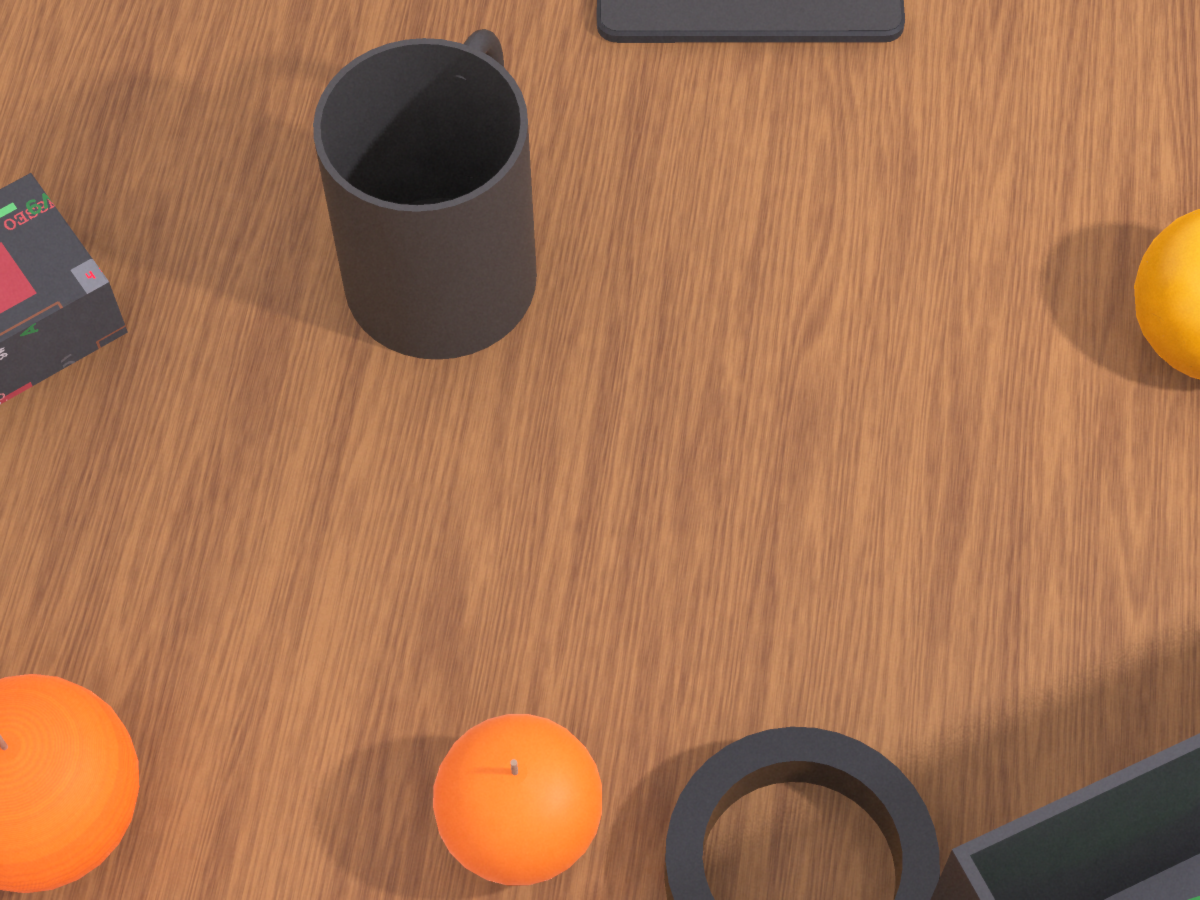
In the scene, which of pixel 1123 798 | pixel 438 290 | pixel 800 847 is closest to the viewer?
pixel 1123 798

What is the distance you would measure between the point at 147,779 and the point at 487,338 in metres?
0.24

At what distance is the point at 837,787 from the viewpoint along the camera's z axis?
861 mm

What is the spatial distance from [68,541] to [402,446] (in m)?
0.15

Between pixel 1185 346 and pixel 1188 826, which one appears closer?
pixel 1188 826

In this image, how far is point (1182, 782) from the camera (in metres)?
0.73

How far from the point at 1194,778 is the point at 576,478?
30.8 centimetres

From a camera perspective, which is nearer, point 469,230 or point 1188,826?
point 1188,826

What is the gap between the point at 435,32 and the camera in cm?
105.0

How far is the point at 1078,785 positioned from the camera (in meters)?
0.87

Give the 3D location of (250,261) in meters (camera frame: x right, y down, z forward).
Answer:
(-0.158, -0.085, 0.988)

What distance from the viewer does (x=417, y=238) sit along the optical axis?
879mm

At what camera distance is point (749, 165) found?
1.01 metres

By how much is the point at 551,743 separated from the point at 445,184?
29.2 centimetres

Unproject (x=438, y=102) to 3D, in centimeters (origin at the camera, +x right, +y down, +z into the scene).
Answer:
(-6.9, -14.9, 93.6)

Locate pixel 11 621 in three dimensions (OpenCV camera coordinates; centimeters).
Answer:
(-24.4, 7.1, 90.3)

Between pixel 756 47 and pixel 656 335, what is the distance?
0.17m

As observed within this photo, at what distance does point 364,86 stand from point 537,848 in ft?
1.07

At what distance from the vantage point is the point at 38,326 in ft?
3.04

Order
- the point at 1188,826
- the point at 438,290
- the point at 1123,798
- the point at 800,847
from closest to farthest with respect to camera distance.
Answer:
the point at 1123,798 < the point at 1188,826 < the point at 800,847 < the point at 438,290

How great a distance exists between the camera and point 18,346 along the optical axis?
3.046ft

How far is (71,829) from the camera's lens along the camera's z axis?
799mm

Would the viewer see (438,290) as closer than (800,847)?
No
